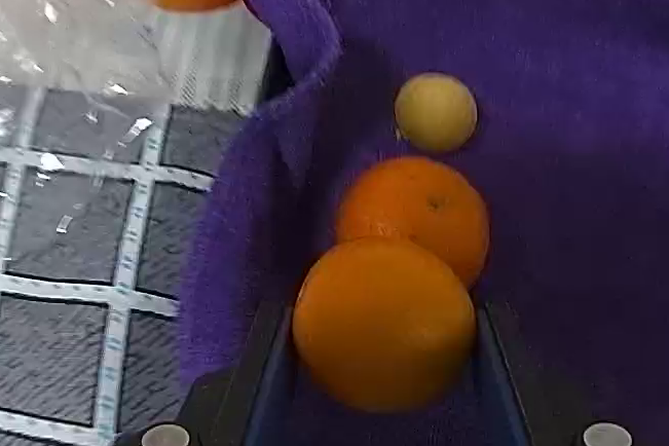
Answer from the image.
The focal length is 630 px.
Question: Of the statements the orange fruit located at 379,320 is nearer or the pale yellow fruit located at 436,111 is nearer, regarding closeness to the lens, which one is an error?
[A] the pale yellow fruit is nearer [B] the orange fruit is nearer
Answer: A

Question: Scanning this image left to right, as in English, would you reach the purple towel located at 659,148 after or before the centre?
[A] after [B] before
Answer: A

Question: Could the gripper sweep through the whole left half of the photo and hit the part of the purple towel located at 659,148?
[A] yes [B] no
Answer: B

Question: Would the pale yellow fruit located at 436,111 be on the right or left hand side of a person facing the camera head-on?
[A] right [B] left
Answer: B

Question: With a gradient filter shading the upper part of the frame, which of the orange fruit located at 379,320 or the pale yellow fruit located at 436,111 receives heavier shading?
[A] the pale yellow fruit [B] the orange fruit
Answer: A

Question: Mirror this picture across its horizontal midline: is the pale yellow fruit located at 436,111 now left or right of centre?
[A] right [B] left
Answer: A

